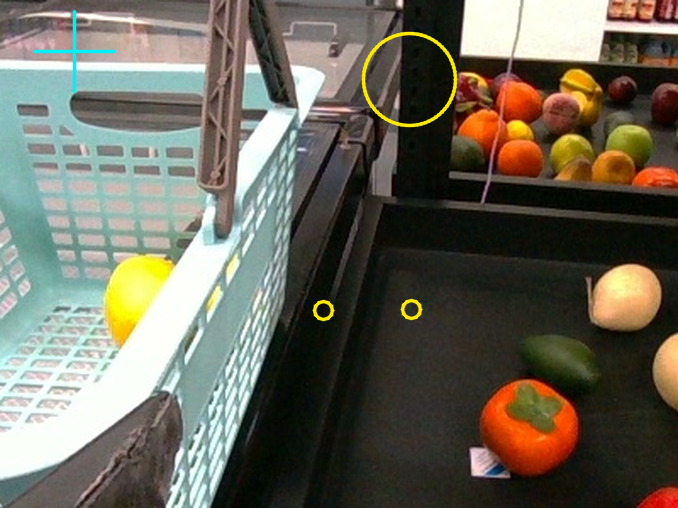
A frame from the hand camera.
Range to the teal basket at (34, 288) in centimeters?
Depth: 55.9 centimeters.
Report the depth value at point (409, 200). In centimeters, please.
I'd estimate 92.8 centimeters.
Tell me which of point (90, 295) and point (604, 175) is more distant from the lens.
Probably point (604, 175).
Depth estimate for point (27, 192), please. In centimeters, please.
Depth: 53.8 centimeters.
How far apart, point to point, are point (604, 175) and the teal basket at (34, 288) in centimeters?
Somewhere around 86.1 centimeters.
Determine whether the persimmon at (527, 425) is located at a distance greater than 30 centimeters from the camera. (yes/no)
yes
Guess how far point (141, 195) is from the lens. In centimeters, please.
The depth is 53.3 centimeters.
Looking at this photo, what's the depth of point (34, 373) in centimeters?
The camera is 49.2 centimeters from point (34, 373).
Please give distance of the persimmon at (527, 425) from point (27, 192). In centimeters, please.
It's about 45.0 centimeters.
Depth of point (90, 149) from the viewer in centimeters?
52.0 centimeters or so.
